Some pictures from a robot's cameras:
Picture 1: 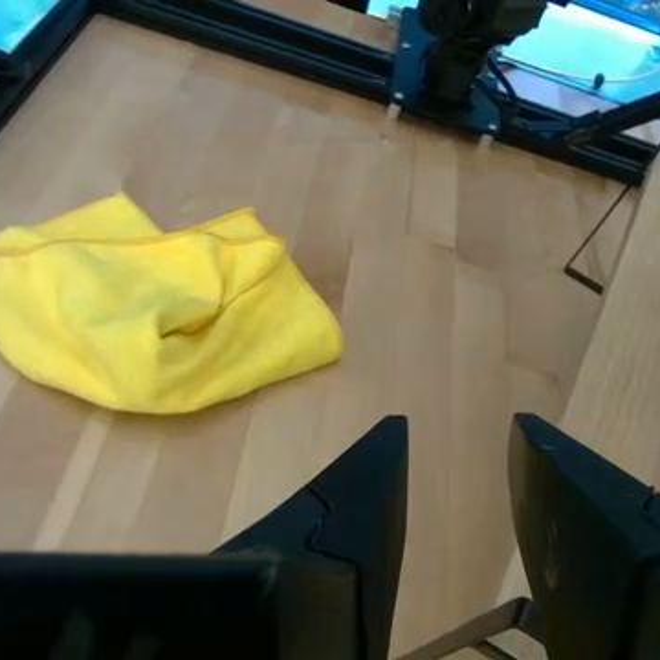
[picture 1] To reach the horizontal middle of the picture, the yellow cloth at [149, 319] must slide right.
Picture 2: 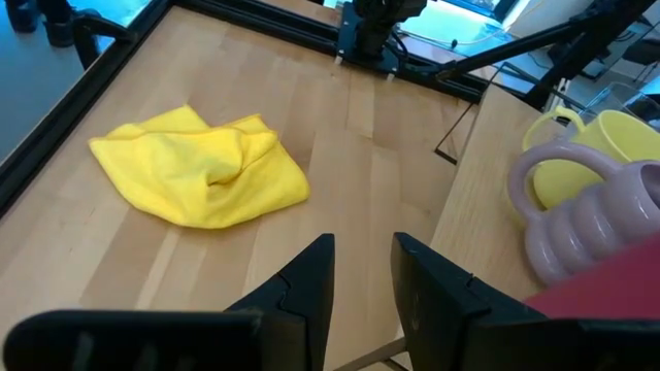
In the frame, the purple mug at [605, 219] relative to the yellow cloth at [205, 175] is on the right.
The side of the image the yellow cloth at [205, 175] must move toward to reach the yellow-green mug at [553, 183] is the right.
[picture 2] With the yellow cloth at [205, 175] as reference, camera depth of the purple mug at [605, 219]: closer.
